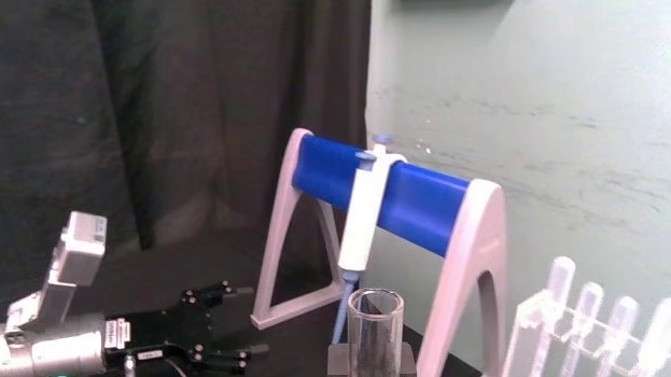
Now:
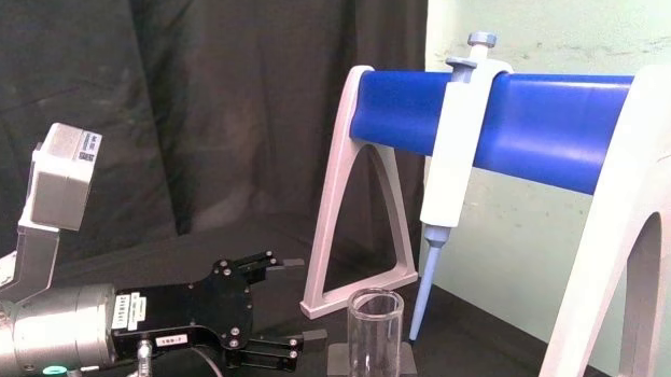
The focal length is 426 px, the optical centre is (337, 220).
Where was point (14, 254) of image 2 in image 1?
[35, 297]
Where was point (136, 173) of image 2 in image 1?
[104, 197]
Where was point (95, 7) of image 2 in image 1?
[70, 54]
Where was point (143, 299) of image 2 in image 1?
[127, 324]
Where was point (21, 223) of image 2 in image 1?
[50, 281]
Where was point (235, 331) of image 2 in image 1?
[199, 347]
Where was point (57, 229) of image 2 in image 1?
[75, 285]
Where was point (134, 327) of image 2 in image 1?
[122, 346]
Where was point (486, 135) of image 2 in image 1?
[385, 205]
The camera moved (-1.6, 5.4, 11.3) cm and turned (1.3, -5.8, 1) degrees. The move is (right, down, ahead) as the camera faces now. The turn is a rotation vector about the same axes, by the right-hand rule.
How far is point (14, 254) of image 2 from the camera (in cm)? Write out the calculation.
Match in image 1: (35, 297)
Lens distortion: small
With the camera's turn undone = (35, 297) rotated by (-1.3, 5.8, -1) degrees = (96, 306)
Disparity in x = 96 − 14 = 82 px
Pixels from centre = 96 − 337 = -241 px
Depth = (focal length × move right − pixels from centre × move ahead) / disparity = (426 × (-1.6) − (-241) × 11.3) / 82 = (-681.6 − (-2723.3)) / 82 = 2041.7 / 82 = 24.9 cm
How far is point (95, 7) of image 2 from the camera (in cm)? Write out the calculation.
Match in image 1: (70, 54)
Lens distortion: small
With the camera's turn undone = (70, 54) rotated by (-1.3, 5.8, -1) degrees = (126, 78)
Disparity in y = 78 − 7 = 71 px
Pixels from centre = 78 − 220 = -142 px
Depth = (focal length × move down − pixels from centre × move ahead) / disparity = (426 × 5.4 − (-142) × 11.3) / 71 = (2300.4 − (-1604.6)) / 71 = 3905 / 71 = 55.0 cm
